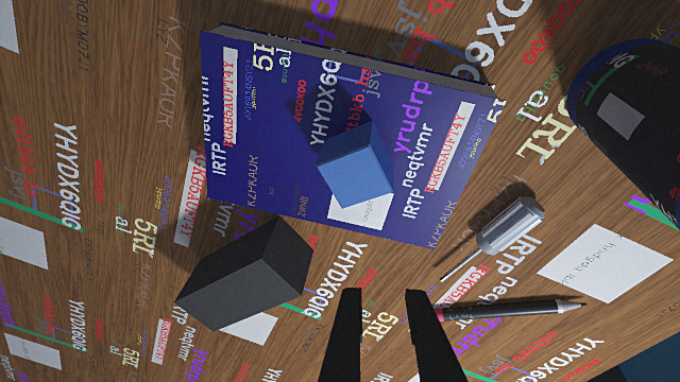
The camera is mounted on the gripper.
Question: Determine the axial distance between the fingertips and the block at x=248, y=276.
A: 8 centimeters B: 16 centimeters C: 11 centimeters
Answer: C

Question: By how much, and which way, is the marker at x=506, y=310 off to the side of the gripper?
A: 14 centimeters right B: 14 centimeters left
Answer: A

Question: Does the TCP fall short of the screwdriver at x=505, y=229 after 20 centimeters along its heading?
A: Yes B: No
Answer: B

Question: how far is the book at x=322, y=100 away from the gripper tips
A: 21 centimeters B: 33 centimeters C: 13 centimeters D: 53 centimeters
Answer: C

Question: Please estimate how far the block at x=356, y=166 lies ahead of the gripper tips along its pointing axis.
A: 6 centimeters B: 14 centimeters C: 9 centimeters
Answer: C

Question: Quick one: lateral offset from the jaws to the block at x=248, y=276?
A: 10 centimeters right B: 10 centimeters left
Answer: B

